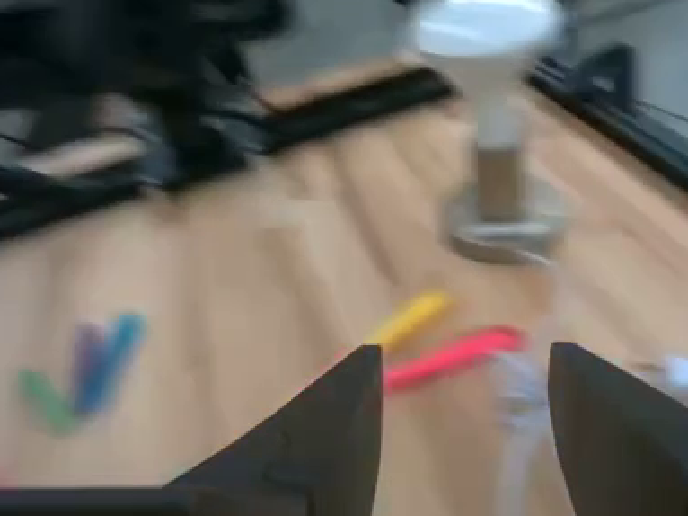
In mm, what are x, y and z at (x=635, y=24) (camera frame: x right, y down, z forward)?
(1440, -1160, 2736)

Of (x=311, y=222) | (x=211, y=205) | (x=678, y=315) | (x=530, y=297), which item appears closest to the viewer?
(x=678, y=315)

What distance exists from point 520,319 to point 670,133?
25.5cm

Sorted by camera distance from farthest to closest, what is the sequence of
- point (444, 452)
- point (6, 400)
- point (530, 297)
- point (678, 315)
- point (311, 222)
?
1. point (311, 222)
2. point (6, 400)
3. point (530, 297)
4. point (678, 315)
5. point (444, 452)

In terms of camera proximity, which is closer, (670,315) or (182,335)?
(670,315)

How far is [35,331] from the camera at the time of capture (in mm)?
496

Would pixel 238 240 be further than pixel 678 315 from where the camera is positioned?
Yes

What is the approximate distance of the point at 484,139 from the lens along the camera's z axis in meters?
0.401

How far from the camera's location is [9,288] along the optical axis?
55.5cm

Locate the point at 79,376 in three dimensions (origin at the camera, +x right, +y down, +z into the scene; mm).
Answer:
(-187, 85, 440)

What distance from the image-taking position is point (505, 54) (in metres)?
0.332

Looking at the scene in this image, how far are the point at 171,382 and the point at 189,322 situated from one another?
0.185ft

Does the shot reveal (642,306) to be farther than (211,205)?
No

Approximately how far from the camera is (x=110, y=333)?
471 mm

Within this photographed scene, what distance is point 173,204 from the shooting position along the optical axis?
0.606 m

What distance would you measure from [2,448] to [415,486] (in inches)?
10.94

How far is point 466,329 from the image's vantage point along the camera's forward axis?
1.258ft

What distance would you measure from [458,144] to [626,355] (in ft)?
0.966

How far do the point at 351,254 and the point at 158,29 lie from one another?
0.285 m

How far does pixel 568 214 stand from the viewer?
44.9cm

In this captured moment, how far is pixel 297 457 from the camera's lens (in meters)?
0.064

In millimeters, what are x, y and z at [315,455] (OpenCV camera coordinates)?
(-3, 22, 64)

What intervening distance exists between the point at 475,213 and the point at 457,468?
0.684 feet
